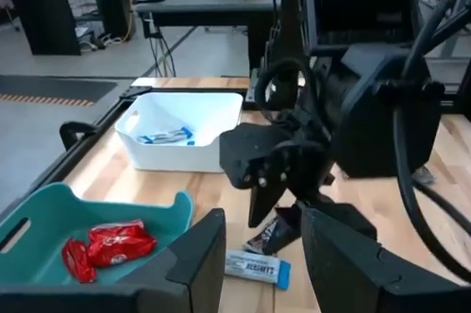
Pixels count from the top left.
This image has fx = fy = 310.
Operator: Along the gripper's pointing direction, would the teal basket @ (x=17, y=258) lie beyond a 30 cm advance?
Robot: No
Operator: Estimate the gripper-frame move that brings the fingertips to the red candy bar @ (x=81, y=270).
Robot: 18.6 cm to the left; 17.0 cm down; 18.6 cm forward
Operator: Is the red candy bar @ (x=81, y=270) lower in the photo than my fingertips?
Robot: Yes
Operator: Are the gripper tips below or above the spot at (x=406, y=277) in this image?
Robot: Above
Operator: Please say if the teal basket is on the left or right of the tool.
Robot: Left
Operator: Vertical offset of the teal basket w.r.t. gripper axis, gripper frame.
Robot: 15.5 cm down
